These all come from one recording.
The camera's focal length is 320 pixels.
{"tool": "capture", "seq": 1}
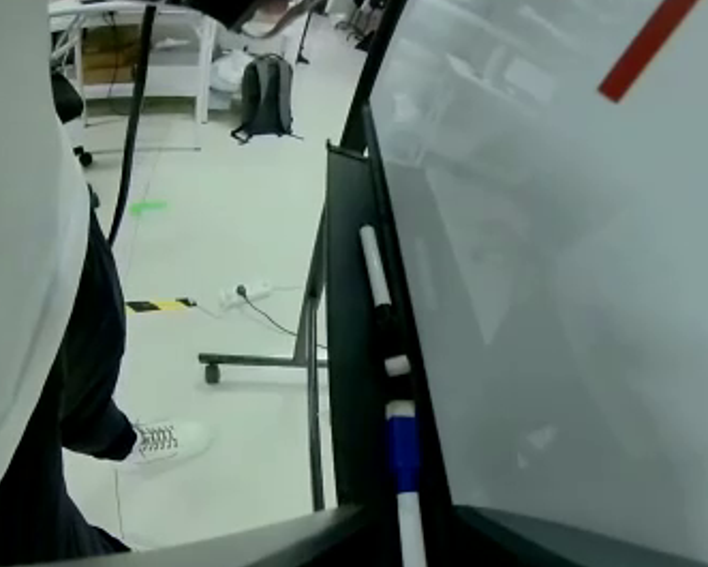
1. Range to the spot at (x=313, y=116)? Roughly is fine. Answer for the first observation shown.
It's roughly 2.1 m from the lens.
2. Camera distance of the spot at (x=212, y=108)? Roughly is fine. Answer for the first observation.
Roughly 1.8 m.
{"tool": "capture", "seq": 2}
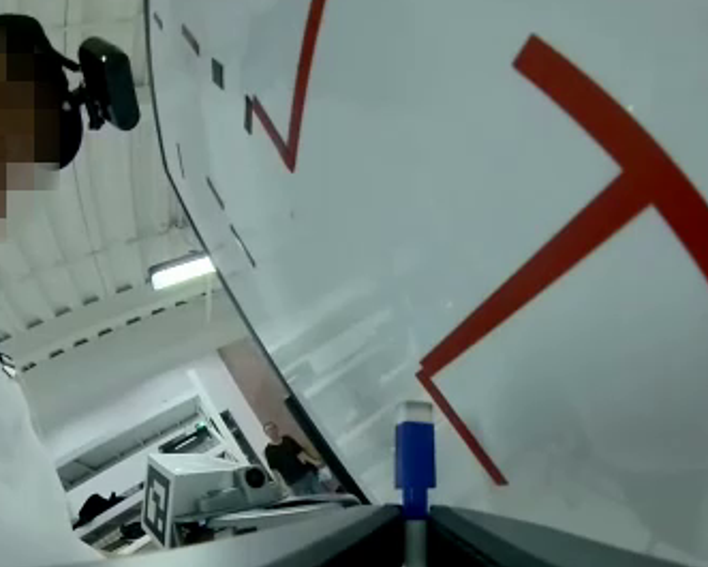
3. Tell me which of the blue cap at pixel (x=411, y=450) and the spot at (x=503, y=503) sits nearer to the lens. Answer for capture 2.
I'd say the blue cap at pixel (x=411, y=450).
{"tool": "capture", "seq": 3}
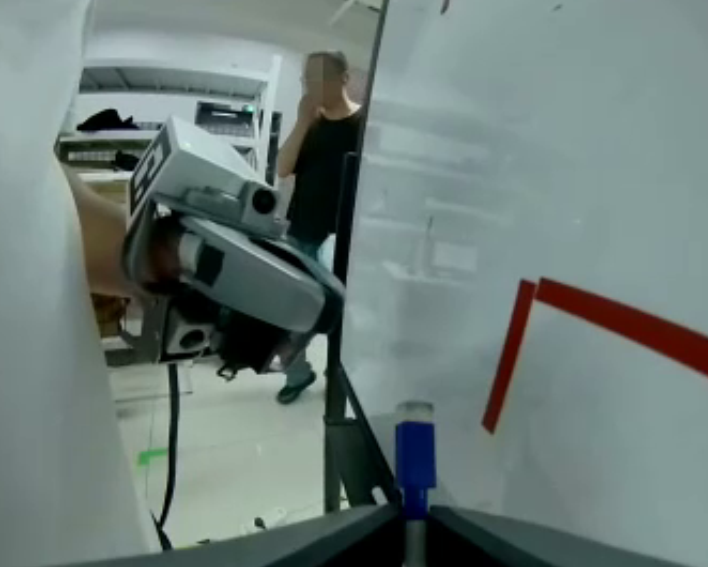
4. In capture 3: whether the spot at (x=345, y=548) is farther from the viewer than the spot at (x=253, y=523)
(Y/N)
N.
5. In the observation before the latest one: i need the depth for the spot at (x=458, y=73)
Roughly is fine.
Roughly 0.1 m from the viewpoint.
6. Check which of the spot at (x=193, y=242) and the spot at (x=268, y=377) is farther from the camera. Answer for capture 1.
The spot at (x=193, y=242) is more distant.
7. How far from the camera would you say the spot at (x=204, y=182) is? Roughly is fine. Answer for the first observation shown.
It's roughly 1.5 m from the lens.
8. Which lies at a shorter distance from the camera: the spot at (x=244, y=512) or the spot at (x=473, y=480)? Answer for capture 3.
I'd say the spot at (x=473, y=480).
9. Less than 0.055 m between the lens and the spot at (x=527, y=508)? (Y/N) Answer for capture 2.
N.
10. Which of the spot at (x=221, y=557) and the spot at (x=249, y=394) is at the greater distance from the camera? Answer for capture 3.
It would be the spot at (x=249, y=394).
